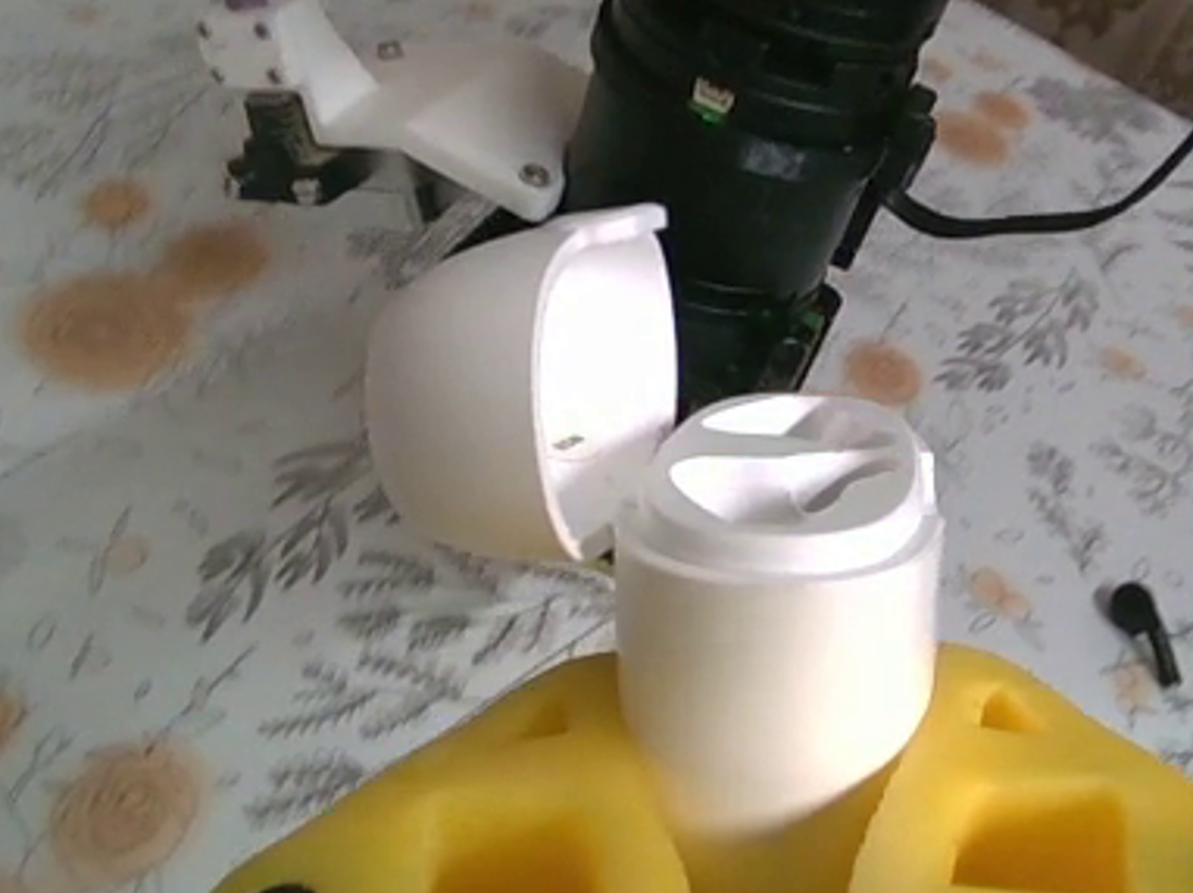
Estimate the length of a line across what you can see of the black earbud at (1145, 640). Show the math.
Real size ≈ 3.3 cm
Edges: (1117, 585), (1169, 688)
Size in pixels = √((1169 − 1117)² + (688 − 585)²) = 115 px
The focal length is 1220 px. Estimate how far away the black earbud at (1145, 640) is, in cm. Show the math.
Depth = focal length × real size ÷ size in pixels = 1220 × 3.3 ÷ 115 = 35.0 cm
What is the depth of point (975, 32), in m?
0.65
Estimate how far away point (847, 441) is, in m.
0.08
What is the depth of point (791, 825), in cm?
7.1
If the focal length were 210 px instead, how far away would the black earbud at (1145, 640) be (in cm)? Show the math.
Depth = focal length × real size ÷ size in pixels = 210 × 3.3 ÷ 115 = 6.0 cm
